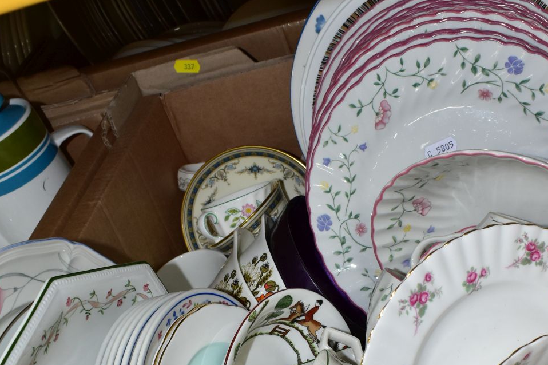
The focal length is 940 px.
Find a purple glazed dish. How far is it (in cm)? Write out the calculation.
Pixel: (309, 263)
Edges: (278, 217), (362, 341)
Span in pixels = √((362 − 278)² + (341 − 217)²) = 150 px
Physical span ≈ 10.7 cm
Distance = focal length × physical span / span in pixels = 940 × 10.7 / 150 = 67.1 cm
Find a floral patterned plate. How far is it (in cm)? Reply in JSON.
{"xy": [463, 354], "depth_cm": 55.3}
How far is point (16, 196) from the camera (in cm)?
73.4
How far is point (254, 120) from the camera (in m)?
0.82
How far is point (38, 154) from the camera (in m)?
0.74
